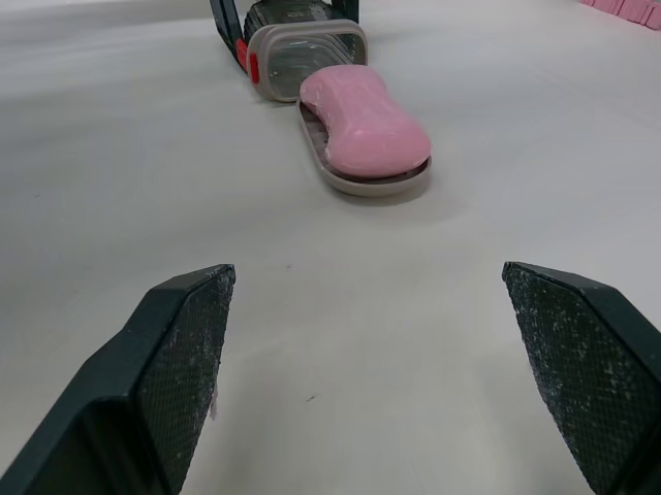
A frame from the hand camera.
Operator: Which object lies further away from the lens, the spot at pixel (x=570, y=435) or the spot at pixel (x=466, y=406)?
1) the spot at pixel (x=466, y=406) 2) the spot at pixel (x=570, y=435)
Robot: 1) the spot at pixel (x=466, y=406)
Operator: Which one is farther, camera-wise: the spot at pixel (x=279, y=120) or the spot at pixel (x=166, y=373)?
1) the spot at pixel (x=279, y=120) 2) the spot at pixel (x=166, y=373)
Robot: 1) the spot at pixel (x=279, y=120)
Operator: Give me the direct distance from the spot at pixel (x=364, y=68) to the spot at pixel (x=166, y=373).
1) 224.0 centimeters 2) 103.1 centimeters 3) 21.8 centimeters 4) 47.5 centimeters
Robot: 3) 21.8 centimeters
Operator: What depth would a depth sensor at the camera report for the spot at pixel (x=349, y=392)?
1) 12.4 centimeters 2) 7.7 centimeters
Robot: 1) 12.4 centimeters
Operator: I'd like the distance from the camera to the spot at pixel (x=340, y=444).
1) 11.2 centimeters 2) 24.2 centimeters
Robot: 1) 11.2 centimeters
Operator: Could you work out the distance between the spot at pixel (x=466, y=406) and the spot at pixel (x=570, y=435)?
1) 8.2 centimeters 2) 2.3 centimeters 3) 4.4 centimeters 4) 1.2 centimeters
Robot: 3) 4.4 centimeters
